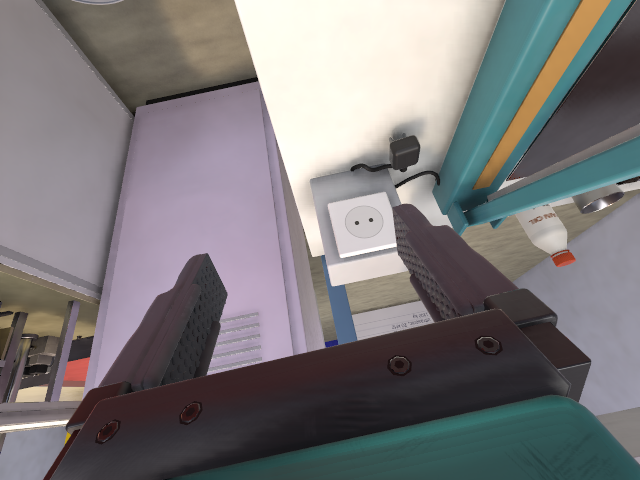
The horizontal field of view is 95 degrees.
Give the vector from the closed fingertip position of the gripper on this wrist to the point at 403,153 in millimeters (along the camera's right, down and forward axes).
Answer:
(113, -116, 215)

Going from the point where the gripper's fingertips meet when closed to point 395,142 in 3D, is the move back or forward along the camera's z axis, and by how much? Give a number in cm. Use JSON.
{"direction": "forward", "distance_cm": 21.9}

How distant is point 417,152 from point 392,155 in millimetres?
31

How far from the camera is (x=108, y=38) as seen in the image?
3.156ft

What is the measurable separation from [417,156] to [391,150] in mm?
36

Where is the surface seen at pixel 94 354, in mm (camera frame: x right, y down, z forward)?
(-530, 269, 686)

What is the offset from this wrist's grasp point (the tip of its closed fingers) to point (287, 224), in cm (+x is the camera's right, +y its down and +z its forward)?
(-8.1, -4.9, 64.6)

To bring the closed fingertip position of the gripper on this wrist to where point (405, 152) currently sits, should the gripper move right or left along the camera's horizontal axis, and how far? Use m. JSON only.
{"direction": "right", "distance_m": 0.115}

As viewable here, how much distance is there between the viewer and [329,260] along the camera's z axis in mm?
376

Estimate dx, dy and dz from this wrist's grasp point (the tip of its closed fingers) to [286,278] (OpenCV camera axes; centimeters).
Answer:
(-7.6, 8.9, 57.2)

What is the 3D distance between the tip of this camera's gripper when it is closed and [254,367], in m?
0.09

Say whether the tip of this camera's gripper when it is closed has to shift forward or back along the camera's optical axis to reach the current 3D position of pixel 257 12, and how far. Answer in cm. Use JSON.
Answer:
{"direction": "forward", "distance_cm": 9.5}

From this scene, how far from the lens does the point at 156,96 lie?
3.790ft

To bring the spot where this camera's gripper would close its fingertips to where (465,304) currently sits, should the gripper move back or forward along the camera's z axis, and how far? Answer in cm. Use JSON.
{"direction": "back", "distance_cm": 7.2}

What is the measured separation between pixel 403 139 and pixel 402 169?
0.161 ft

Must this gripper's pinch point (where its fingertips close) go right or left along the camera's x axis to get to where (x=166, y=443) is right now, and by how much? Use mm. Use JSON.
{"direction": "left", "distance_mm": 21}

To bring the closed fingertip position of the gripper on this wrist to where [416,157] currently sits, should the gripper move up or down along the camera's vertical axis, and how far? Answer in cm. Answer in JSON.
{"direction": "up", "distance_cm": 11.5}

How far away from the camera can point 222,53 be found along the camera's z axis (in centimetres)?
106.3

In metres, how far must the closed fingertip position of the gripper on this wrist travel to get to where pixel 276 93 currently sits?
0.23

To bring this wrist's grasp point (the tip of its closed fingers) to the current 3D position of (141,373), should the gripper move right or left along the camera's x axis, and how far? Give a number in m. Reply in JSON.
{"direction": "left", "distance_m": 0.045}
